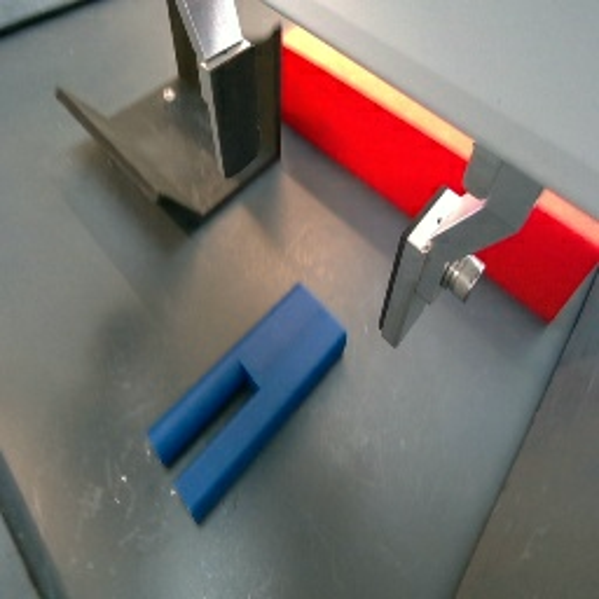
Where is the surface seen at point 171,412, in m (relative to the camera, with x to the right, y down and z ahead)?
(-0.057, 0.040, 0.171)

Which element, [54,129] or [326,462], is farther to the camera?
[54,129]

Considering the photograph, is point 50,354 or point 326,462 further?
point 50,354

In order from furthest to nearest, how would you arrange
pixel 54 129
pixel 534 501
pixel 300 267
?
pixel 54 129 > pixel 300 267 > pixel 534 501

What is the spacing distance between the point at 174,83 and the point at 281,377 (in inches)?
9.23

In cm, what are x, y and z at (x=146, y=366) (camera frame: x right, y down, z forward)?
(-7.9, 2.7, 19.8)

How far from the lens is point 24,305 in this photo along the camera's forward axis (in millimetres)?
213

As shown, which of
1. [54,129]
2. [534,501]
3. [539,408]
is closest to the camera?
[534,501]

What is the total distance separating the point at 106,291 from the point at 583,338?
0.274 m

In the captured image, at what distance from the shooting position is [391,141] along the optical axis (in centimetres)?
23.9

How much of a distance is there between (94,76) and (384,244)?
0.285 meters

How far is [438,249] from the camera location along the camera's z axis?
104 mm

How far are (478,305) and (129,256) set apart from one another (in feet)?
0.721

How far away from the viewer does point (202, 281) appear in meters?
0.225

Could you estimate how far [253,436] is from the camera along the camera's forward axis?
167 millimetres

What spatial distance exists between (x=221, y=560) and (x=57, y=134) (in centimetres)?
27.4

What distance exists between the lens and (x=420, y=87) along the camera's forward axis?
71 millimetres

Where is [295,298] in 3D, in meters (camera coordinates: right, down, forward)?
(0.002, -0.001, 0.203)

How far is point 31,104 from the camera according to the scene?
0.305 metres

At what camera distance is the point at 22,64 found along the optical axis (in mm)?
332

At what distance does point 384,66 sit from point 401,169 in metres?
0.180

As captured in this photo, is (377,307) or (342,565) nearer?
(342,565)

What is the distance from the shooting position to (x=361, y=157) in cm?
26.4
